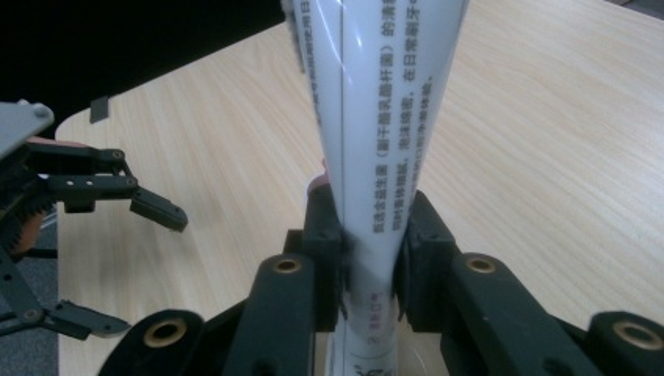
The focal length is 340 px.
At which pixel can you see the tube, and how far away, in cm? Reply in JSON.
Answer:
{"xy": [376, 157], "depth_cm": 6.7}

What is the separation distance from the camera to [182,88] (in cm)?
39.0

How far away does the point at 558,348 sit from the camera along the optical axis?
0.158ft

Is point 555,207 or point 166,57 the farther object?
point 166,57

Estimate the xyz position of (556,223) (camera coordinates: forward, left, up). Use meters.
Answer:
(0.231, -0.154, -0.024)

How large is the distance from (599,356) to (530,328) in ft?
0.042

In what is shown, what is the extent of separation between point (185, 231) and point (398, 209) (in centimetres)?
24.1

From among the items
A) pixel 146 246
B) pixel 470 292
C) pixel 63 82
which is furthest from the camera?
pixel 63 82

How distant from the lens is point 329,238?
0.073m

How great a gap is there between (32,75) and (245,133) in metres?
0.338

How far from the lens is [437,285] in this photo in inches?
2.98

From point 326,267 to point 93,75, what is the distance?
539 millimetres

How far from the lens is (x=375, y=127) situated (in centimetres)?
6.3

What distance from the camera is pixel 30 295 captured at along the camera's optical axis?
177 mm

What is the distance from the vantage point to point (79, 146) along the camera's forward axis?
0.223m

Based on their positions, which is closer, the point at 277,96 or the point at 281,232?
the point at 281,232

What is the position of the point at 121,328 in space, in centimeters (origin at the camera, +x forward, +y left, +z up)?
(19.6, 12.2, -8.1)

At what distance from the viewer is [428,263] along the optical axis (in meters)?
0.074
